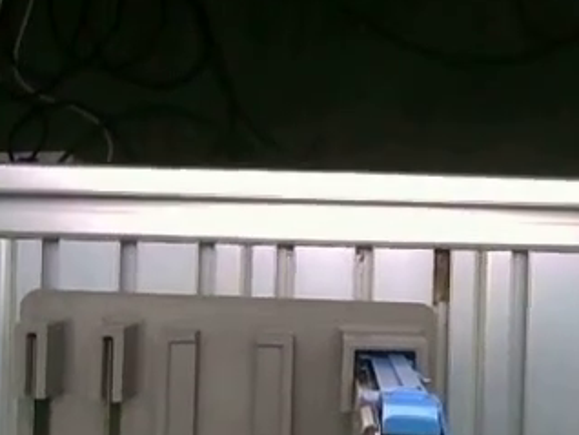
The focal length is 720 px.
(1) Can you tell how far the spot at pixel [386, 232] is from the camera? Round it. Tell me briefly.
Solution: 36 cm from the camera.
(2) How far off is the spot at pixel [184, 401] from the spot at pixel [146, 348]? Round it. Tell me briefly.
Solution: About 3 cm, straight-line.
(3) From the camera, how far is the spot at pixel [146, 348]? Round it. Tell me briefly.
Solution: It's roughly 36 cm from the lens.
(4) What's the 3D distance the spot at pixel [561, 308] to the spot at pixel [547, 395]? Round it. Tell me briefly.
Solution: Close to 5 cm.
